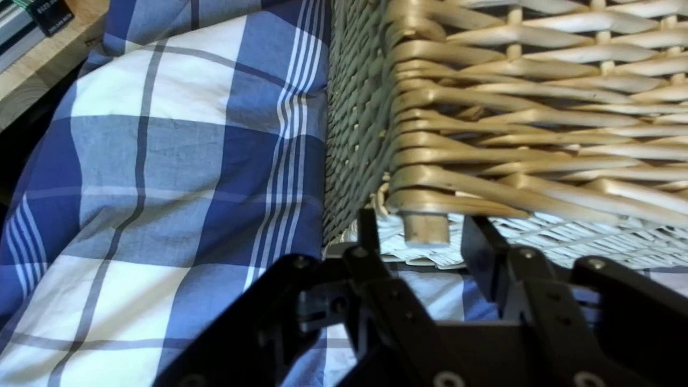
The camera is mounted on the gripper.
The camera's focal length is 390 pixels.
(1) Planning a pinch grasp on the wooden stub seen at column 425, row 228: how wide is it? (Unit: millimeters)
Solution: It measures about 12 millimeters.
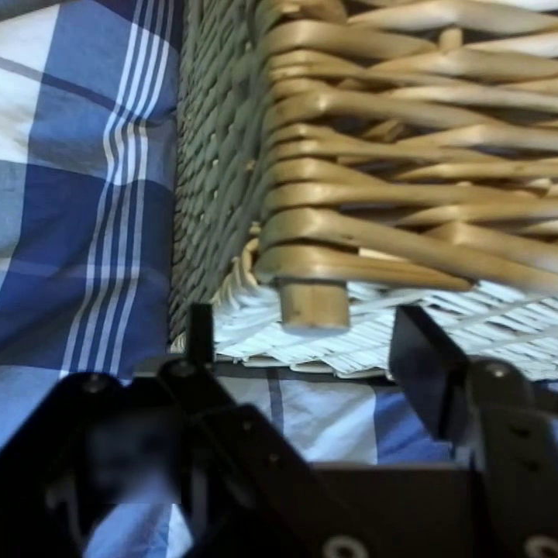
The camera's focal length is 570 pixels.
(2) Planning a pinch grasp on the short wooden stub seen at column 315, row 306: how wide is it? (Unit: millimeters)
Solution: It measures about 17 millimeters.
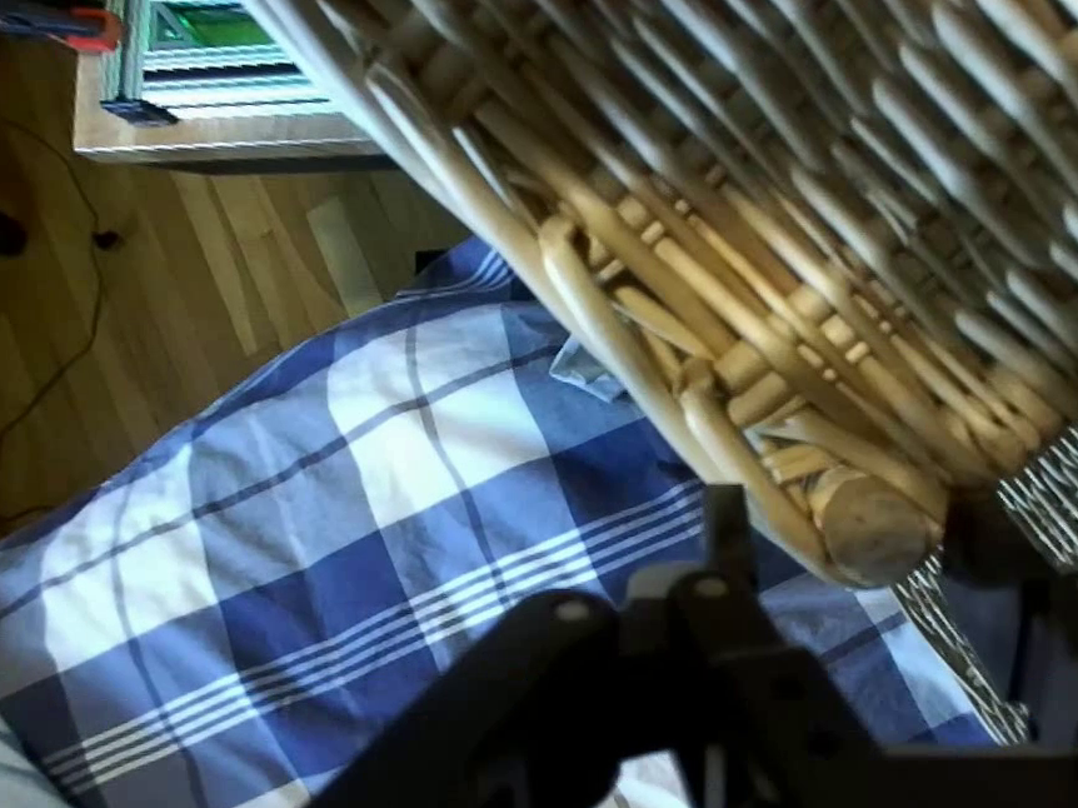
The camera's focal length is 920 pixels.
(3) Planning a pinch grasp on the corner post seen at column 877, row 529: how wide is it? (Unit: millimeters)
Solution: It measures about 23 millimeters.
